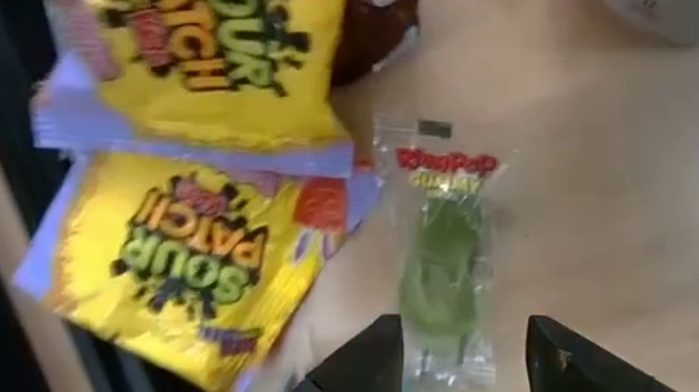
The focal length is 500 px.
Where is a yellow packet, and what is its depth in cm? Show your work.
Pixel: (194, 251)
Endpoints: (80, 187), (300, 298)
Apparent size = sqrt((300 - 80)^2 + (298 - 187)^2) = 246 px
Actual size ≈ 6.8 cm
Distance from the camera = focal length * actual size / apparent size = 500 * 6.8 / 246 = 13.8 cm
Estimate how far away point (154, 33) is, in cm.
11.0
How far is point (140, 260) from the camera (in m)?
0.139
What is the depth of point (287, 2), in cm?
10.8
